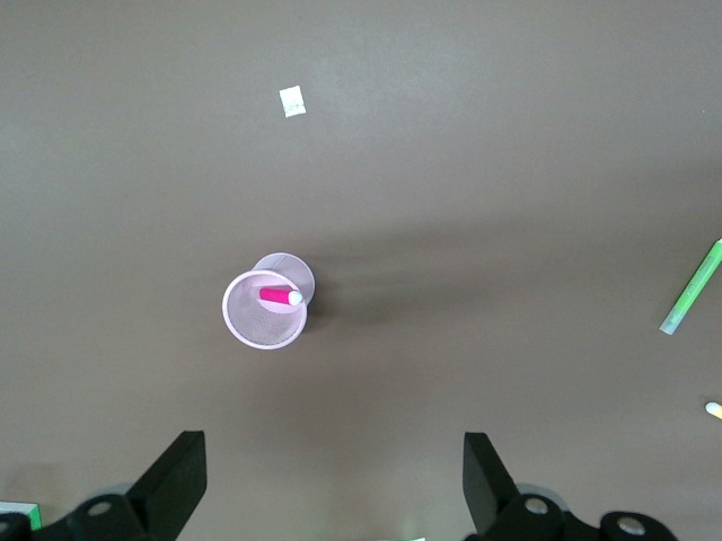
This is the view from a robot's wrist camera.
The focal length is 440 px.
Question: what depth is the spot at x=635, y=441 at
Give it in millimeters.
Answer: 612 mm

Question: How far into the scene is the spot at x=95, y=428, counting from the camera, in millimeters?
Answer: 637 mm

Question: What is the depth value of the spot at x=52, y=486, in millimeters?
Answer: 671 mm

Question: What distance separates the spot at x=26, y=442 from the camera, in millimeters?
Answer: 649 mm

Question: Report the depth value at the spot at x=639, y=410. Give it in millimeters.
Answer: 598 mm

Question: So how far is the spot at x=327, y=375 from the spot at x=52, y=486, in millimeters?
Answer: 477 mm

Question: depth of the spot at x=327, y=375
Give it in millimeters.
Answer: 599 mm

